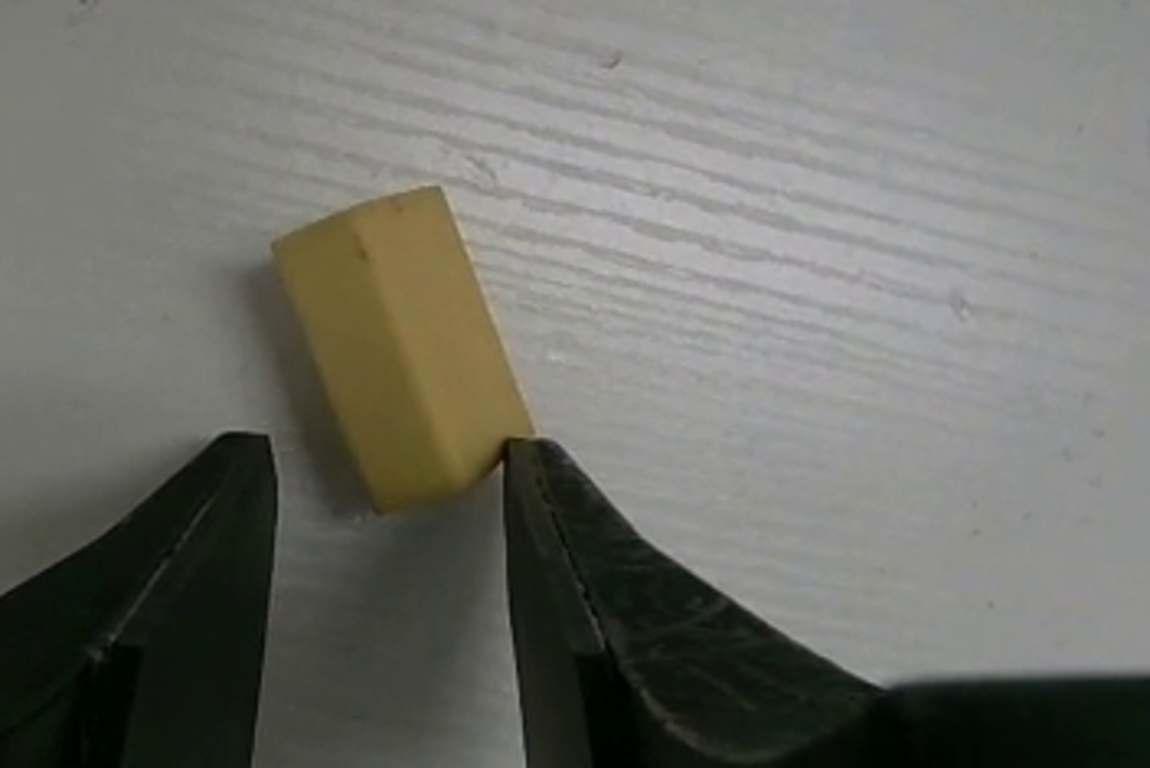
1. Planning a pinch grasp on the beige eraser located at [383, 289]: how wide is it? Answer in centimeters. Round it.
2 cm
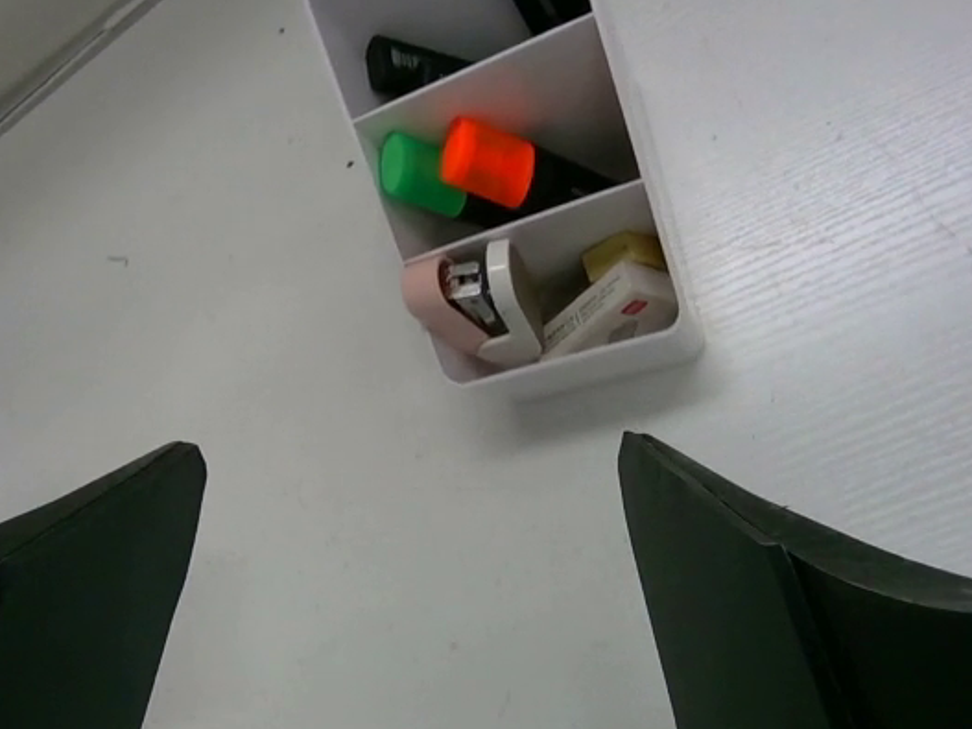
2. Planning a pinch grasp on the orange-capped: how wide is it?
a. 1 cm
b. 2 cm
c. 4 cm
c. 4 cm
